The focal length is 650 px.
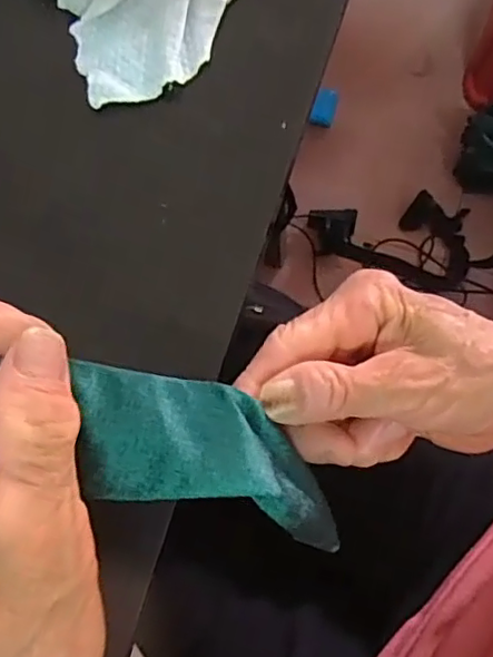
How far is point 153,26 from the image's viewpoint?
0.954ft

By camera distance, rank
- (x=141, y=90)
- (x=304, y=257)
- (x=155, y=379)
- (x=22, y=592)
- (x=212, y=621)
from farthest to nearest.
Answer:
(x=304, y=257)
(x=212, y=621)
(x=141, y=90)
(x=155, y=379)
(x=22, y=592)

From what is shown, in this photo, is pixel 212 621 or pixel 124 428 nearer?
pixel 124 428

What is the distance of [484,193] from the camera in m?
1.05

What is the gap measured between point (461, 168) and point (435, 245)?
0.428 ft

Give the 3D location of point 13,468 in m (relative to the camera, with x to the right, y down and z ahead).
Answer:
(-0.054, 0.032, 0.152)

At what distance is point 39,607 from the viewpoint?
0.14m

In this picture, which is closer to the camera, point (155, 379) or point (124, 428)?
point (124, 428)

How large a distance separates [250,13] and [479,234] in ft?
2.73

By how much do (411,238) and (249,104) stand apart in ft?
2.75

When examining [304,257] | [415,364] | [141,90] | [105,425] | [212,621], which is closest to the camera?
[105,425]

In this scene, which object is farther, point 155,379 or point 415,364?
point 415,364

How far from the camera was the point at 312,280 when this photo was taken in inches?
40.98

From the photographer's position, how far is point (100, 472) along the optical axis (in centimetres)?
17.9

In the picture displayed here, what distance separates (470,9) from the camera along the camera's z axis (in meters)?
1.24

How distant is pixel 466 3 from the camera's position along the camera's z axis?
1237mm

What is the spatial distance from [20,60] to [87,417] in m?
0.19

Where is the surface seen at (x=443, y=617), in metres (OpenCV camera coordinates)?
(0.108, 0.158, 0.356)

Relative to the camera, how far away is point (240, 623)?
42.5cm

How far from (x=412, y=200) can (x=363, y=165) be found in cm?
10.2

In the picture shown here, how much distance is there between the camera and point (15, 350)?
0.17 metres

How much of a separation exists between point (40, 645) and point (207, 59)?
238mm

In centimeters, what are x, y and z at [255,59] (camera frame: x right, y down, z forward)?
(0.4, -11.9, 28.8)
